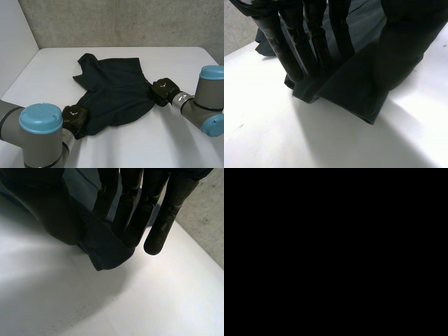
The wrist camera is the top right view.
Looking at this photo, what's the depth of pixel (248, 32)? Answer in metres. ~0.63 metres
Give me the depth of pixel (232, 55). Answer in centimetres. ~58 centimetres
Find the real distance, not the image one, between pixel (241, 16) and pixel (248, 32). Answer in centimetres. ~7 centimetres
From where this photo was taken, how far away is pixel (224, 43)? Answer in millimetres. ~606 millimetres
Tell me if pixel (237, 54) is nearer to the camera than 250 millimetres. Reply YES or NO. NO
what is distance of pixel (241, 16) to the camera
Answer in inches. ~23 inches
